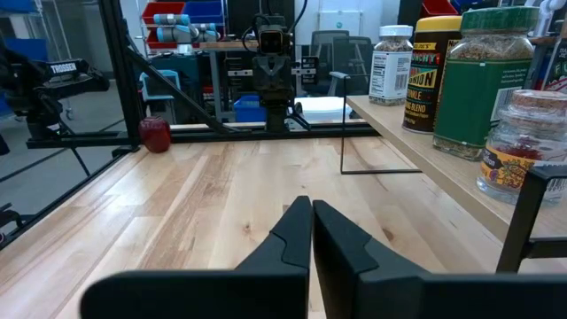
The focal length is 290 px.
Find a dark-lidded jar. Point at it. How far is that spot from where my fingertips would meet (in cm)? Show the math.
Where the fingertips would meet: pixel (312, 210), depth ≈ 10.9 cm
Dark-lidded jar: pixel (526, 144), depth ≈ 15.2 cm
Ahead = object depth - fingertip depth = 15.2 - 10.9 = 4.3 cm
Right of the fingertips ≈ 11.9 cm
Down from the fingertips ≈ -2.8 cm
Total distance = sqrt(ahead^2 + right^2 + down^2) = sqrt(4.3^2 + 11.9^2 + (-2.8)^2) = 13.0 cm
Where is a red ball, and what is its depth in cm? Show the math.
Pixel: (154, 128)
Edges: (151, 117), (160, 151)
Size in the image = sqrt((160 - 151)^2 + (151 - 117)^2) = 35 px
Physical size ≈ 8.2 cm
Depth = focal length * physical size / size in the image = 290 * 8.2 / 35 = 67.9 cm
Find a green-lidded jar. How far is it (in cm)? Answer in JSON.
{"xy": [489, 60], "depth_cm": 19.6}
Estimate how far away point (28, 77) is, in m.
0.659
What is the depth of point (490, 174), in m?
0.168
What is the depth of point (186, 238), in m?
0.379
